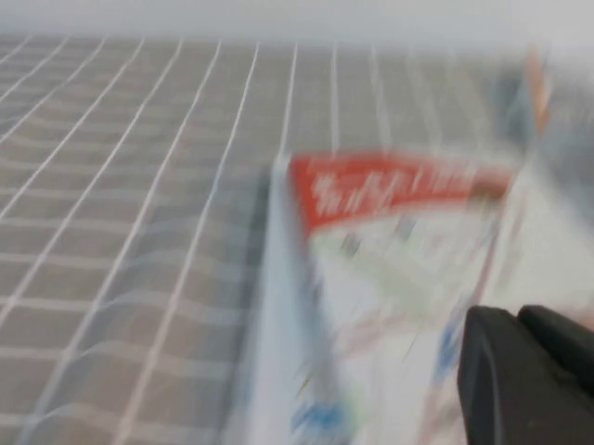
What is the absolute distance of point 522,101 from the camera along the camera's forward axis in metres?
0.612

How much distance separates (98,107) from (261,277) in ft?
1.063

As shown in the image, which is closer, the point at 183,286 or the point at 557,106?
the point at 183,286

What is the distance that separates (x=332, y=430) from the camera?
0.252 meters

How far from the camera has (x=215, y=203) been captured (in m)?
0.440

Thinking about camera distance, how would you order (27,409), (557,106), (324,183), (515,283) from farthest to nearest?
(557,106)
(324,183)
(515,283)
(27,409)

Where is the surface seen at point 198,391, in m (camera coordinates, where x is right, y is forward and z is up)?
(-0.048, 0.294, -0.084)

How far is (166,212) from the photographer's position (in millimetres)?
427

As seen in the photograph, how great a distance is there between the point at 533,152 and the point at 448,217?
0.191 metres

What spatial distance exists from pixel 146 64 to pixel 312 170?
0.352 meters

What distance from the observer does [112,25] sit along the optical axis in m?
0.698

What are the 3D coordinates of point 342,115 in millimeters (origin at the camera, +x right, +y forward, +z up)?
(54, 594, 121)

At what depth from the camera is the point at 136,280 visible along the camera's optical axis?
0.358 meters

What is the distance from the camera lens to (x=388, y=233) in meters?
0.372

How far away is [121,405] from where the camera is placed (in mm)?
282

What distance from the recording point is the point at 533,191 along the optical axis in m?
0.432

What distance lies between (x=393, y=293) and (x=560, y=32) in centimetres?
50.3

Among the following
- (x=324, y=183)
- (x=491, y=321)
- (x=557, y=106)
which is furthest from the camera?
(x=557, y=106)

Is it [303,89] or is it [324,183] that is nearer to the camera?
[324,183]

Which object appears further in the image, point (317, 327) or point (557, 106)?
point (557, 106)

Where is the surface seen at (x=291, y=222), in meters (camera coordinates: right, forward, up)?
(0.001, 0.390, 0.005)

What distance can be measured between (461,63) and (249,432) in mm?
592

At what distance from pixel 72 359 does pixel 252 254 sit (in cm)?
13.5
